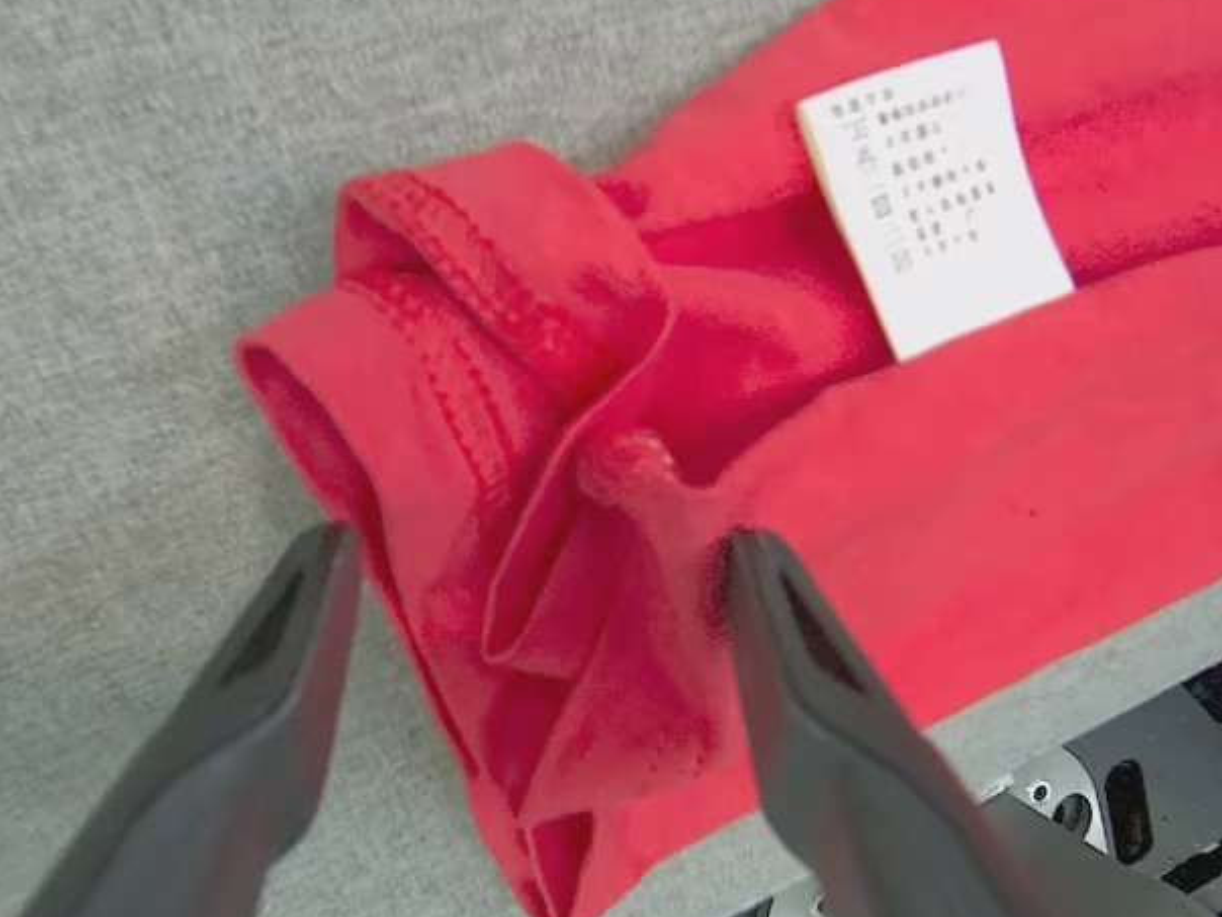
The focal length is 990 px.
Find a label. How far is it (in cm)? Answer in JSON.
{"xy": [911, 128], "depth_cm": 12.9}
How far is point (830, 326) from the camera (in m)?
0.132
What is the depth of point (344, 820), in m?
0.149
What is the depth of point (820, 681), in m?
0.085
